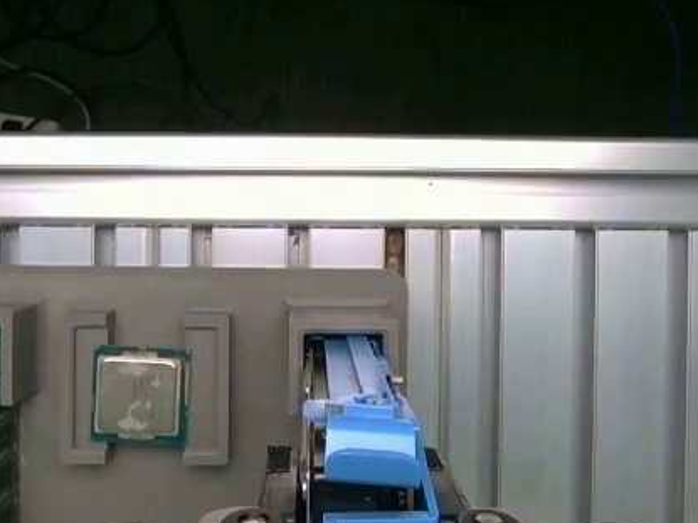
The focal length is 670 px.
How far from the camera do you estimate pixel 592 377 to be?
0.939ft

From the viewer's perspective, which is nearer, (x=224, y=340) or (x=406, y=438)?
(x=406, y=438)

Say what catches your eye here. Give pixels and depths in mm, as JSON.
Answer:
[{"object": "grey holder", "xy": [120, 286], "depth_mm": 262}, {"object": "processor chip", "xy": [138, 396], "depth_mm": 254}, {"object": "ribbed tabletop", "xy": [656, 396], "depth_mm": 289}, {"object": "disk", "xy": [369, 453], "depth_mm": 134}]

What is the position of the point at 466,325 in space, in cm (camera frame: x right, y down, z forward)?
(4.9, 2.6, 28.1)

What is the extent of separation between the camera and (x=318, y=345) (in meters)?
0.225

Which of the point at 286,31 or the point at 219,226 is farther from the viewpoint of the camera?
the point at 286,31

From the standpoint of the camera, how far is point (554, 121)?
1.119 metres

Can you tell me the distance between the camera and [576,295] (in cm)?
28.4

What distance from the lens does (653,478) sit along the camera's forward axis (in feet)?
0.954

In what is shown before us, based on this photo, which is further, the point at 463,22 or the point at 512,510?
the point at 463,22

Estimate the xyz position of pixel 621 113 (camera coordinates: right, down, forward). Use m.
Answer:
(0.460, -0.251, 1.126)

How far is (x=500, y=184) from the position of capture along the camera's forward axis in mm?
278

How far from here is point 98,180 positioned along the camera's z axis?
26.8cm

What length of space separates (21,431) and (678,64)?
117.2 cm

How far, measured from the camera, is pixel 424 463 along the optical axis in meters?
0.138

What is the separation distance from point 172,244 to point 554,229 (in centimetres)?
15.9

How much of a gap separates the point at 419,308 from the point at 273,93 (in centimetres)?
87.1

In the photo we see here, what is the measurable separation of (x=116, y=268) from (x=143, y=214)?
25 millimetres
